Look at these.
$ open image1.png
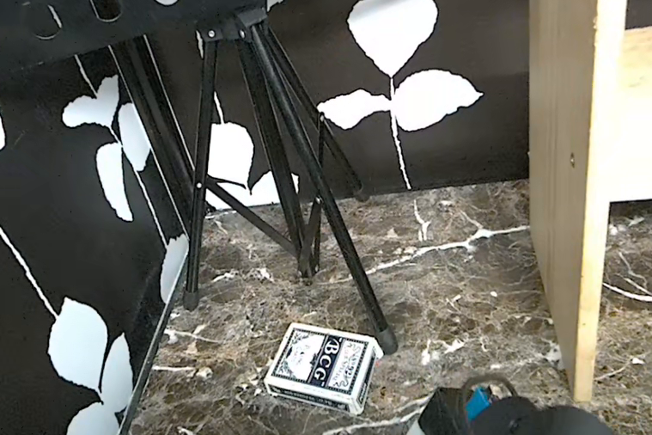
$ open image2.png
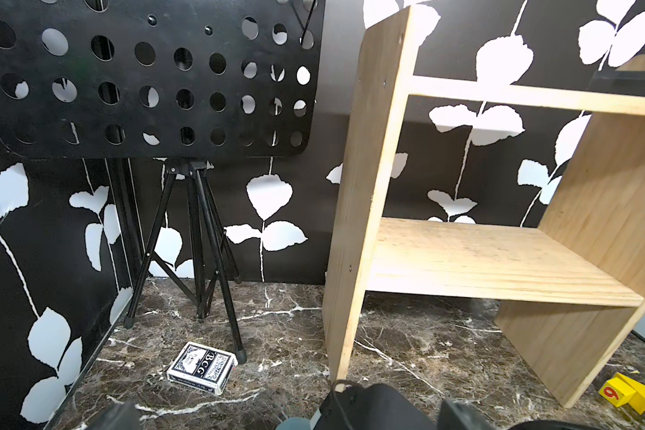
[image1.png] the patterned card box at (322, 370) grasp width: 9.3 cm
